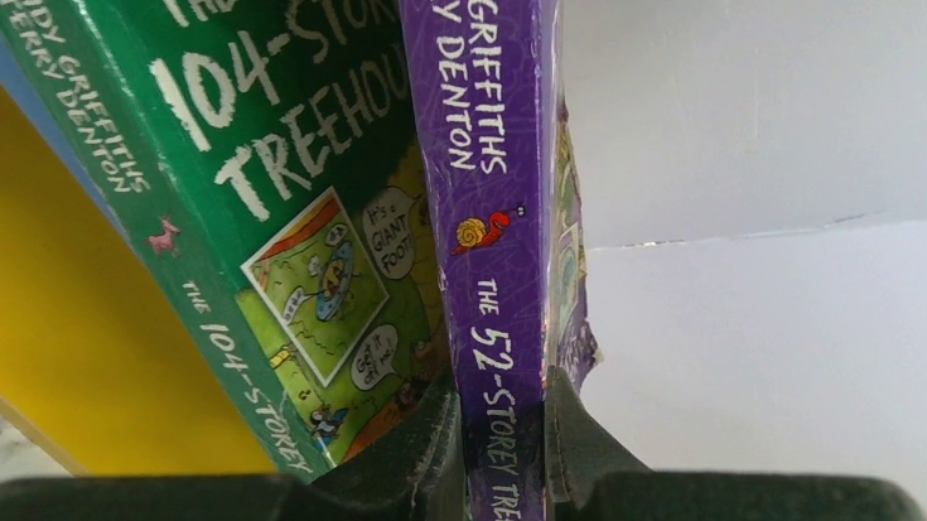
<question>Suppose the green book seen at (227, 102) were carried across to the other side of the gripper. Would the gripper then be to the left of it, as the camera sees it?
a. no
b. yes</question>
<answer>b. yes</answer>
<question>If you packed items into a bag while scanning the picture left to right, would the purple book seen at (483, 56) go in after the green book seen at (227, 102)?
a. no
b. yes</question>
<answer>b. yes</answer>
